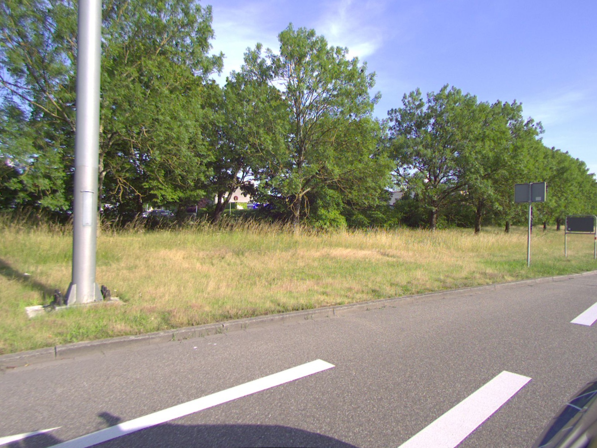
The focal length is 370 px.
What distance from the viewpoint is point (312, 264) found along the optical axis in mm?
11238

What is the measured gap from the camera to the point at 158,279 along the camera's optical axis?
26.6ft

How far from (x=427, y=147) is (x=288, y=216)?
42.3 ft

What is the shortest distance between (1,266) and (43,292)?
2640mm

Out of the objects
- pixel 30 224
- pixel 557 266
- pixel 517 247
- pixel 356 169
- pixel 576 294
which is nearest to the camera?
pixel 576 294

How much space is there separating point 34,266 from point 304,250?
789 cm

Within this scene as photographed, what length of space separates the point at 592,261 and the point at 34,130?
19386mm

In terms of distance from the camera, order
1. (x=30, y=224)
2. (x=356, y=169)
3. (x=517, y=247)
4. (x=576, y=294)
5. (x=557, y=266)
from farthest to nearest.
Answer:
(x=517, y=247), (x=356, y=169), (x=557, y=266), (x=30, y=224), (x=576, y=294)

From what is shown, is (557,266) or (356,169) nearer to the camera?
(557,266)

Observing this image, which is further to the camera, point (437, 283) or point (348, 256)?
point (348, 256)

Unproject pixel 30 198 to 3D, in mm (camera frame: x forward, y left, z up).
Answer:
(9452, 7098, 646)

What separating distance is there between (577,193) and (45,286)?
188ft

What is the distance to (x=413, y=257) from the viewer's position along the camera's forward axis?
44.5 ft

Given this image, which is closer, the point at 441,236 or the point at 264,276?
the point at 264,276

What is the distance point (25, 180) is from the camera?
361 inches

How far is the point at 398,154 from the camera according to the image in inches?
1040

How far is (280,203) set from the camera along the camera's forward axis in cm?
2519

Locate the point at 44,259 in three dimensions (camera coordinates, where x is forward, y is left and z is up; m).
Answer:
(8.79, 6.23, -0.84)

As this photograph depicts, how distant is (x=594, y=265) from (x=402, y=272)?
7915mm

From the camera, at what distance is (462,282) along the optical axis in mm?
8840

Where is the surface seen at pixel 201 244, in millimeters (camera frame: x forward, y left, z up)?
(12587, 3353, -670)

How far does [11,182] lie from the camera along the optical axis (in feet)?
29.6

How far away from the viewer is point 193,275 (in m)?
8.70
